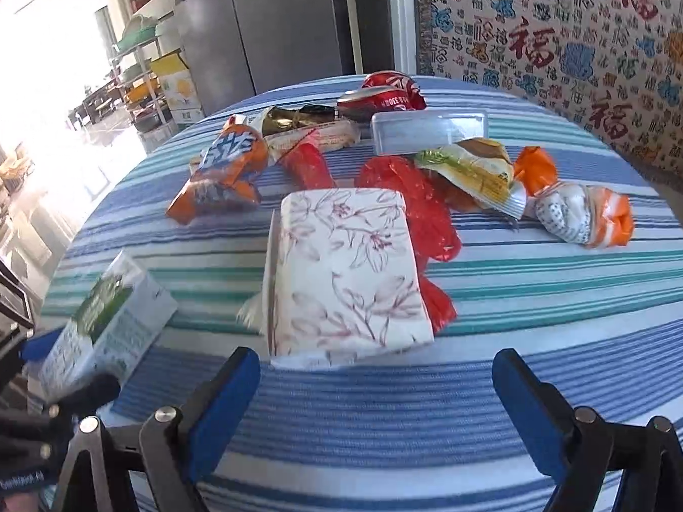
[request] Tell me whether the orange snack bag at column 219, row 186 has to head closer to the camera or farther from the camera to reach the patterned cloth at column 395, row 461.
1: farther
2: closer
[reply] 2
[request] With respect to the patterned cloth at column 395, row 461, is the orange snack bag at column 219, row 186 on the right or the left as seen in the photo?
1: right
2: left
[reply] 2
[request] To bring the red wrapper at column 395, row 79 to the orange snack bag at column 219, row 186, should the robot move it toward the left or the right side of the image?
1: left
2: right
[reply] 1
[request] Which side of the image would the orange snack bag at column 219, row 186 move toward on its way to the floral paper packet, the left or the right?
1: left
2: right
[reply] 2
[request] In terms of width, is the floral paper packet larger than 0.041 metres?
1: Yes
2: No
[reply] 1
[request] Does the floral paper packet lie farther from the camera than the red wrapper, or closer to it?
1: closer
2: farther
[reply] 1
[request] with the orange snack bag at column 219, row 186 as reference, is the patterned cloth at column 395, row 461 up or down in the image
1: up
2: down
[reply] 2
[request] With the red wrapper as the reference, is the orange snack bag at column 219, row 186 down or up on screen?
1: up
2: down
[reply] 2
